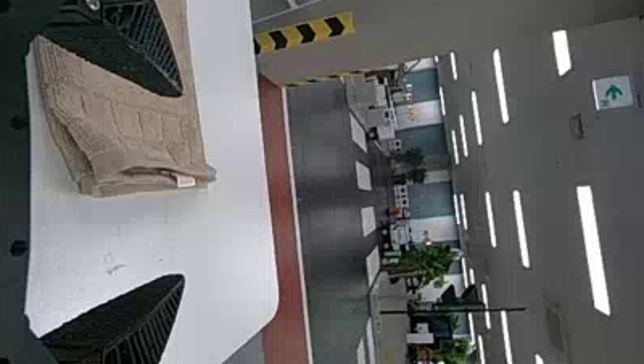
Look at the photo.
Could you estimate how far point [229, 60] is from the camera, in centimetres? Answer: 51.6 centimetres.
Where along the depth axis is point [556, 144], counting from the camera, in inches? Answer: 162.3 inches.
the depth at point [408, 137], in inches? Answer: 449.2 inches.
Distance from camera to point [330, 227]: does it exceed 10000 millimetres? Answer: No.
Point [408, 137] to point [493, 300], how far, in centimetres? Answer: 537.9 centimetres.
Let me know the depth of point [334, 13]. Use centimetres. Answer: 216.6 centimetres.
